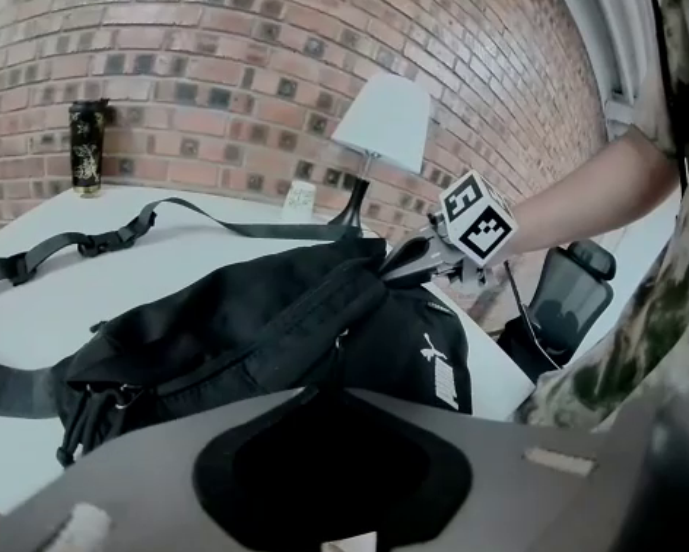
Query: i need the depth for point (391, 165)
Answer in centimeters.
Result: 63.4 centimeters.
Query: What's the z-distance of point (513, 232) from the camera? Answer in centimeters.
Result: 22.6 centimeters.
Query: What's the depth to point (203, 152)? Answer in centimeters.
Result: 41.8 centimeters.
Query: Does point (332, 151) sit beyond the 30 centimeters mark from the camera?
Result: Yes.
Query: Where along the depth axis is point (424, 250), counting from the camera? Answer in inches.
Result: 12.0 inches.
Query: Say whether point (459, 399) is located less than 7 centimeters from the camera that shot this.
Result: No.
